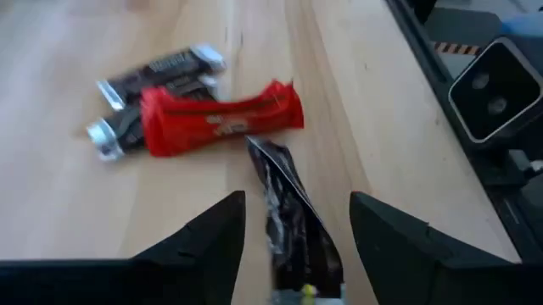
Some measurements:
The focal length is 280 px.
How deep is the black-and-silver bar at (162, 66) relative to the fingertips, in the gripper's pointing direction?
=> 0.092 m
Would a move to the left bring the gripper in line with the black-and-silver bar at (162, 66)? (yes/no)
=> Yes
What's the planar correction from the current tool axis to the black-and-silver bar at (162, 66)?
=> Left: 0.084 m / up: 0.049 m
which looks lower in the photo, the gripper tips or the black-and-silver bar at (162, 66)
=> The gripper tips
